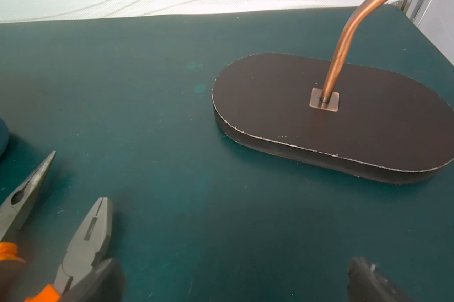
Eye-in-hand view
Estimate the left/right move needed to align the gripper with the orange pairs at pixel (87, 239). Left 98mm
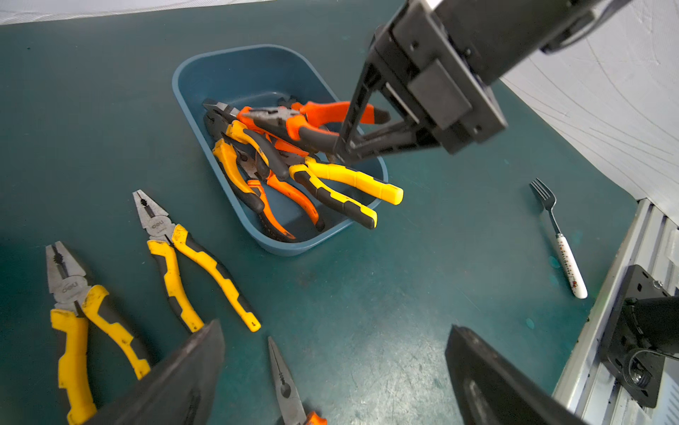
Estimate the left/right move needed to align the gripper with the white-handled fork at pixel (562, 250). Right 335mm
